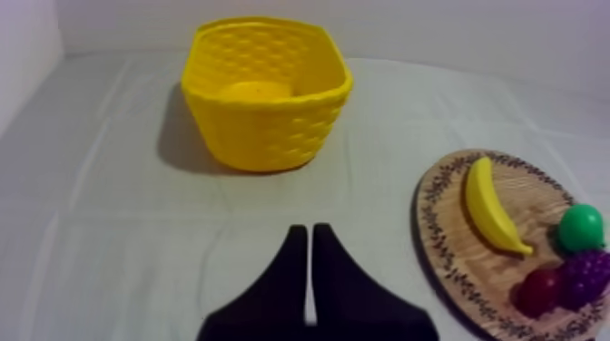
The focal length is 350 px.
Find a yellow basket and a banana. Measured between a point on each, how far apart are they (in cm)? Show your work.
Yellow basket: at (268, 77), depth ≈ 55.4 cm
Banana: at (494, 224), depth ≈ 37.3 cm
Gap in the image plane ≈ 35.8 cm
Depth gap = 55.4 - 37.3 = 18.1 cm
Straight-line distance = √(gap in the image plane² + depth gap²) = √(35.8² + 18.1²) = 40.1 cm
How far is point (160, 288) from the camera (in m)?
0.31
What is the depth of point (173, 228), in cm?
36.3
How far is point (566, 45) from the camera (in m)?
0.71
